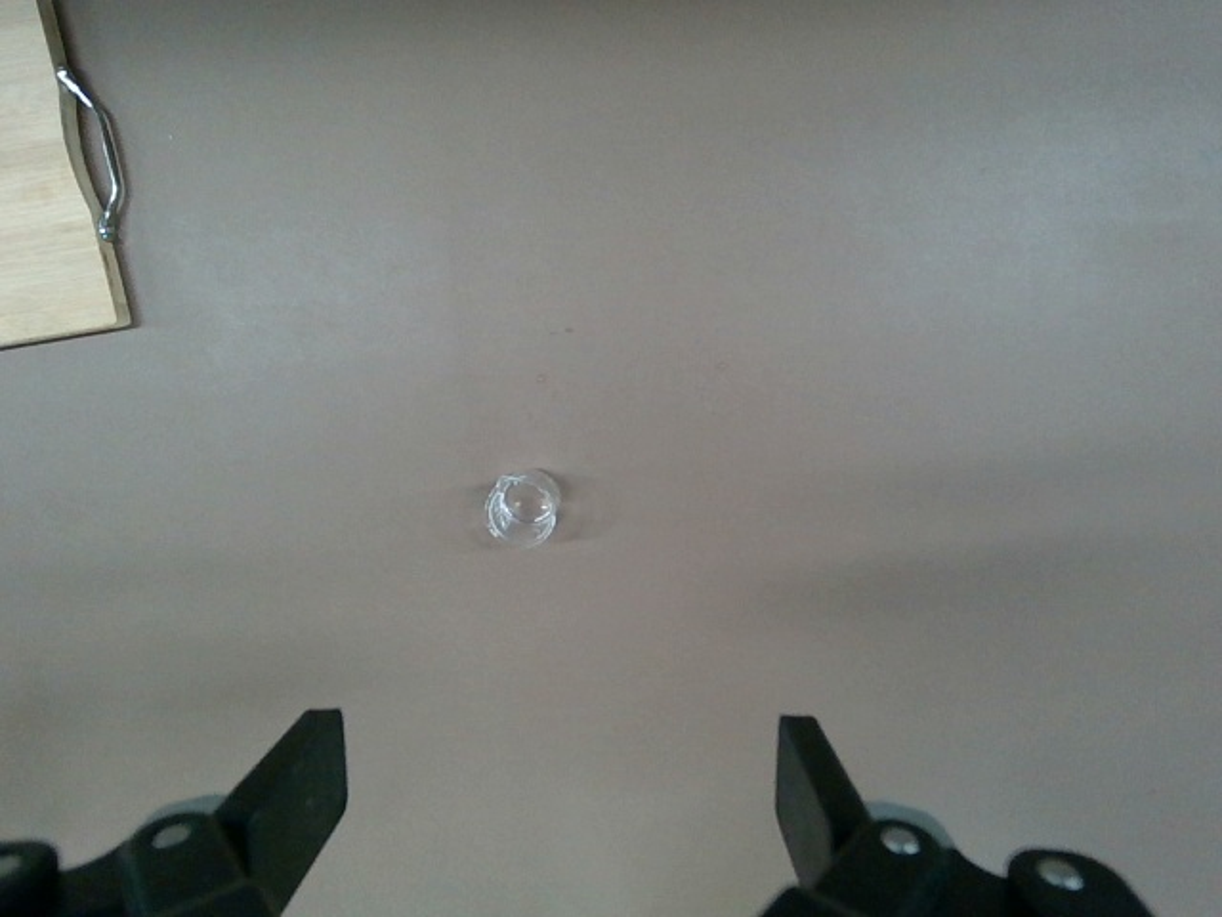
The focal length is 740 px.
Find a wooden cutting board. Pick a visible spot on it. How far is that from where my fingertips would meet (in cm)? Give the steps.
Where the fingertips would meet: pixel (567, 730), depth ≈ 16.4 cm
Wooden cutting board: pixel (48, 211), depth ≈ 51.2 cm
Ahead = object depth - fingertip depth = 51.2 - 16.4 = 34.8 cm
Right of the fingertips ≈ -38.6 cm
Down from the fingertips ≈ -23.5 cm
Total distance = √(ahead² + right² + down²) = √(34.8² + (-38.6)² + (-23.5)²) = 57.0 cm
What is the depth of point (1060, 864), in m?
0.095
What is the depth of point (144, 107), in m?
0.515
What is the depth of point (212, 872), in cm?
10.0
